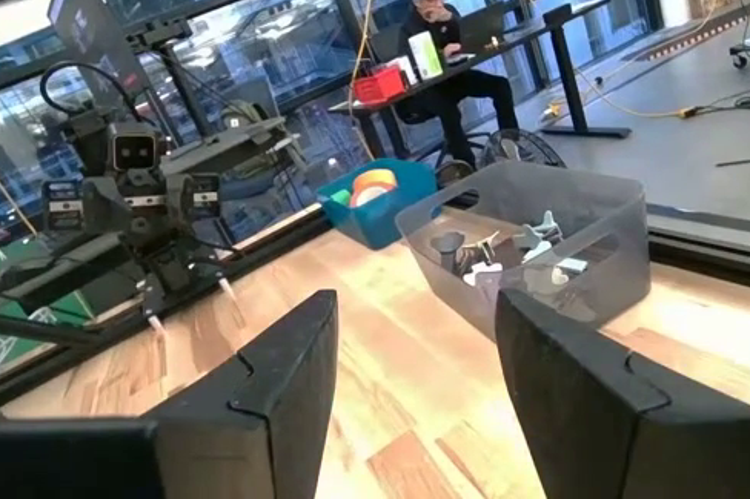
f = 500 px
The gap from the gripper tips to the grey bin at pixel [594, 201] is around 371 millimeters.
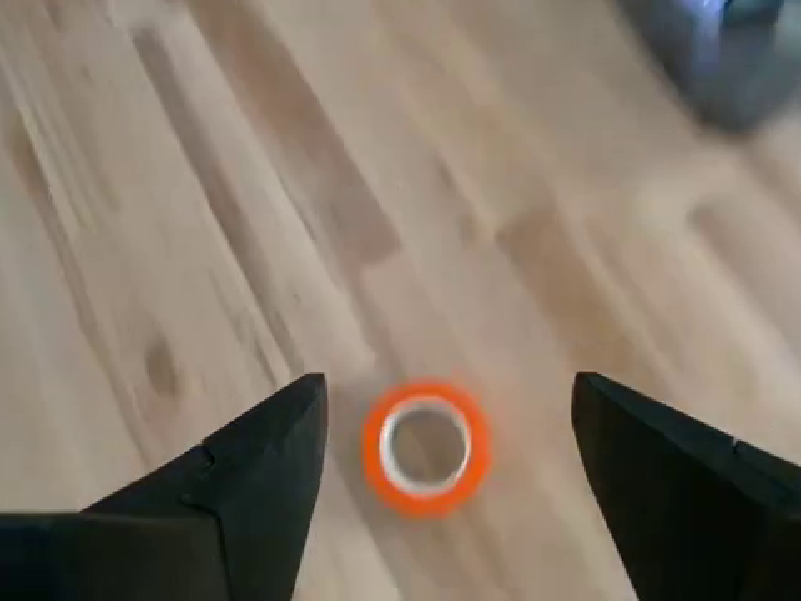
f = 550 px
The gap from the gripper tips to the orange tape roll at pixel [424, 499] is around 155 millimeters.
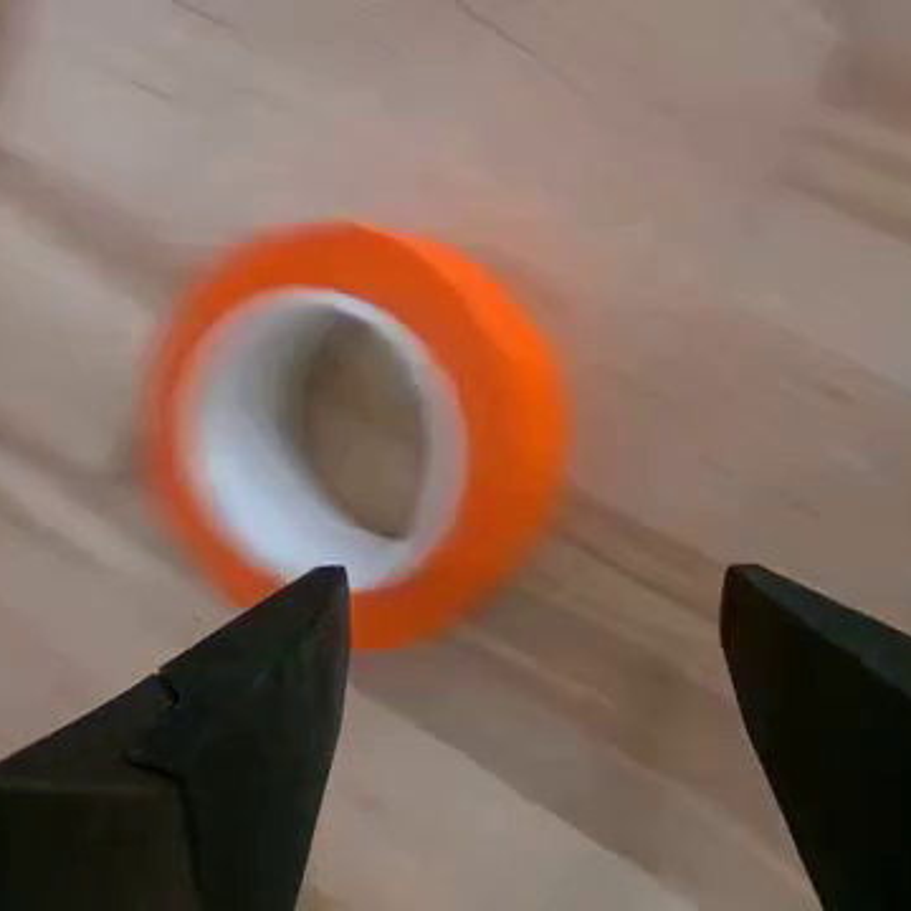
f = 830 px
The gap from the gripper tips to the orange tape roll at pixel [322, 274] is around 56 millimeters.
